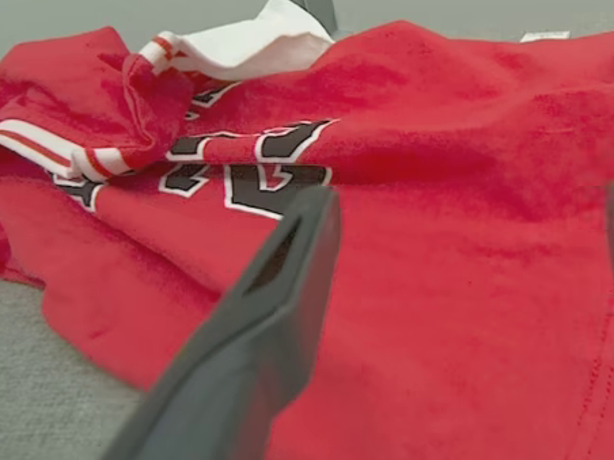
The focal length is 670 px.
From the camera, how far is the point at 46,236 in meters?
0.29

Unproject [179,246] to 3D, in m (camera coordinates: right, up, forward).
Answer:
(-0.045, -0.005, 0.263)

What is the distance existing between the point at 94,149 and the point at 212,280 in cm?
9.3

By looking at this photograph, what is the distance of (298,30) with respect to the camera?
0.36 metres

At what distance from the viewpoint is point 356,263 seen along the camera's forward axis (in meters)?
0.25

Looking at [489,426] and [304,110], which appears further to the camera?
[304,110]

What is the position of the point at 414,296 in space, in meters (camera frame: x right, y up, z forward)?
(0.037, -0.023, 0.230)

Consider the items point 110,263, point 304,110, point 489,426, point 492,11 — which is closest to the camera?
point 489,426

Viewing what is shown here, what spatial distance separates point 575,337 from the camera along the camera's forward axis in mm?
201

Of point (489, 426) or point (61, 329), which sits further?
point (61, 329)

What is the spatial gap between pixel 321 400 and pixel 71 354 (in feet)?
0.33

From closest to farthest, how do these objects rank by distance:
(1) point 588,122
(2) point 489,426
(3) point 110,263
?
(2) point 489,426, (1) point 588,122, (3) point 110,263

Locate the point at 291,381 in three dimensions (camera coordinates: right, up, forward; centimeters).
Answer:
(-0.1, -1.9, 9.0)

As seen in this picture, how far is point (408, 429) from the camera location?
192 millimetres

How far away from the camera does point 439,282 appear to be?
0.762ft

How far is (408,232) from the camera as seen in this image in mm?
254

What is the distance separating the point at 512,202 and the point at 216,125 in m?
0.15

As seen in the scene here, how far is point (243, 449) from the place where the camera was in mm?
76

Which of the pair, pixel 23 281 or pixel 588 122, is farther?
pixel 23 281

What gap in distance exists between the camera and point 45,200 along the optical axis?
12.97 inches

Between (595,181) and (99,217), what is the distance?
200 millimetres

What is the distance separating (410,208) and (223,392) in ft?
0.64

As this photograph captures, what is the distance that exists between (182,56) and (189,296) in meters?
0.12
